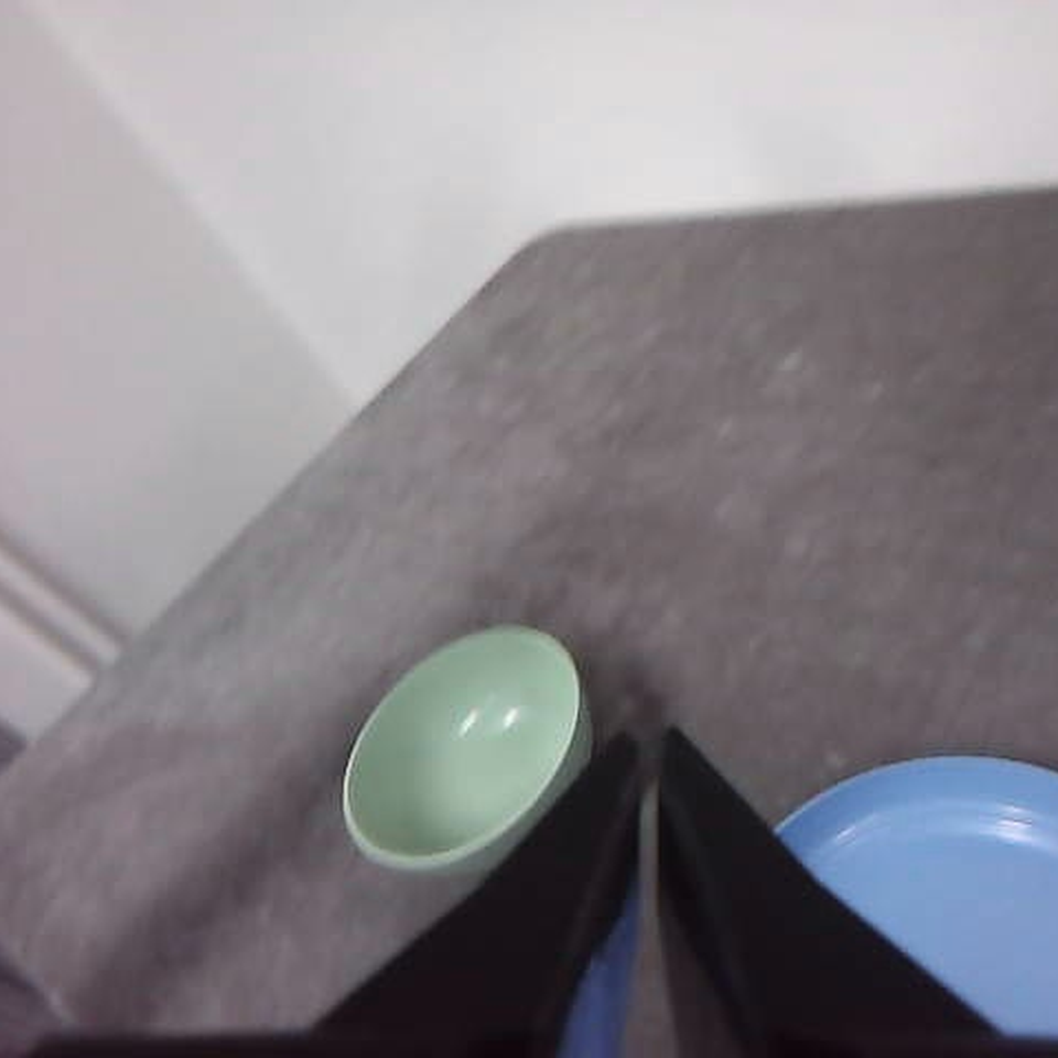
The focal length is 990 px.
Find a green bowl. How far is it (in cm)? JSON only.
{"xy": [481, 732], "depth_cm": 56.4}
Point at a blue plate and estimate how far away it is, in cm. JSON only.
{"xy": [1019, 882], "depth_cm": 39.6}
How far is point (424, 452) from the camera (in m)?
0.83
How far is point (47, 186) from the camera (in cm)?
121.0
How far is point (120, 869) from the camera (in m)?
0.62
